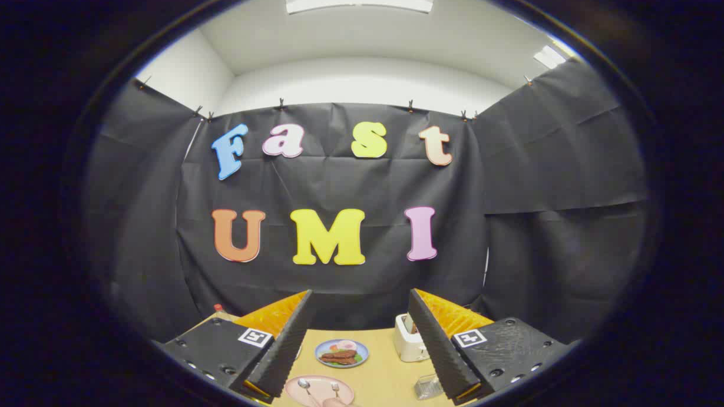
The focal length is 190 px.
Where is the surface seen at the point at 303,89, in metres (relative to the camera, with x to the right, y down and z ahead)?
(-0.478, -1.053, 1.211)

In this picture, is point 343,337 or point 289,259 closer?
point 343,337

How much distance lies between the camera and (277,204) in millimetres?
911

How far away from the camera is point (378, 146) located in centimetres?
108.6

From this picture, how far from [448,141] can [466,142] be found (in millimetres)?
140

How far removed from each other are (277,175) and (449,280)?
3.799 ft

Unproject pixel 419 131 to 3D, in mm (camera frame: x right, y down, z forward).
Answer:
(383, -562, 1151)

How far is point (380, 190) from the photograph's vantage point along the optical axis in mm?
999

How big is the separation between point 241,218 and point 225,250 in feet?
0.727

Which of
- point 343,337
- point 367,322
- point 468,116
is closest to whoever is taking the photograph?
point 343,337

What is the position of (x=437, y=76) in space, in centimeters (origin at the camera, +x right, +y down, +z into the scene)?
(66.8, -132.8, 123.0)

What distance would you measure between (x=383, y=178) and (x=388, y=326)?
92.7cm

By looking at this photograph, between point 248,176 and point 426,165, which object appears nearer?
point 248,176

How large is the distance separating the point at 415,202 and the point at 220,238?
1.103m

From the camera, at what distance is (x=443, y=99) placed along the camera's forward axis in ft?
4.211

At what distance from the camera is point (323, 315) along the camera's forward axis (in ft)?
2.547

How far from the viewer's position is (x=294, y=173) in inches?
37.83

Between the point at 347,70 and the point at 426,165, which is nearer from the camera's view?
the point at 426,165

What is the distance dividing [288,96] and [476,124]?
1.446m

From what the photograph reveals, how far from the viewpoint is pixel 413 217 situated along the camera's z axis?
0.957m

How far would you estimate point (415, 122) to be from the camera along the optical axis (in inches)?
46.55

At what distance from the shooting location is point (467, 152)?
3.570 feet

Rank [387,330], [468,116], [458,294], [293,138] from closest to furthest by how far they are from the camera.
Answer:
1. [387,330]
2. [458,294]
3. [293,138]
4. [468,116]
